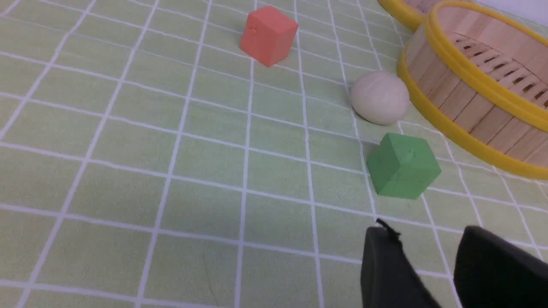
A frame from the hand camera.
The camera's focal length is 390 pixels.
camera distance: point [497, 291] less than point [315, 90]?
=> Yes
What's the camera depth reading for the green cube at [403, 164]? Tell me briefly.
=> Roughly 0.275 m.
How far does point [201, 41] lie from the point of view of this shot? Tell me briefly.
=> 0.362 m from the camera.
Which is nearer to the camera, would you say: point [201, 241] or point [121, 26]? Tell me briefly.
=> That's point [201, 241].
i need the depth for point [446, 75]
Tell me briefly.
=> Point [446, 75] sits about 0.359 m away.
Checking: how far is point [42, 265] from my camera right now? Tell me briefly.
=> 0.184 m, roughly.
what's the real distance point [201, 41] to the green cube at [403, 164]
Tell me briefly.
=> They're about 0.215 m apart.
